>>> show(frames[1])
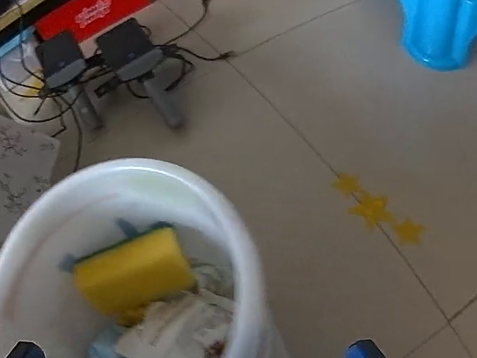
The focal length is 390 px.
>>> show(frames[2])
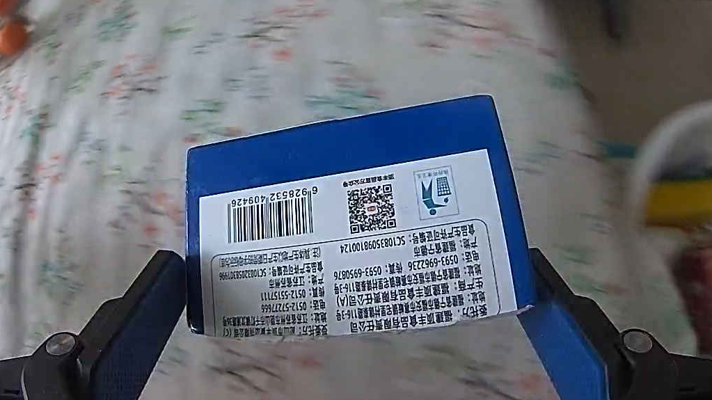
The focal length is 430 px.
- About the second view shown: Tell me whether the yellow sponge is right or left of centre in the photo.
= right
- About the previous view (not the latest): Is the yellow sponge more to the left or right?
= left
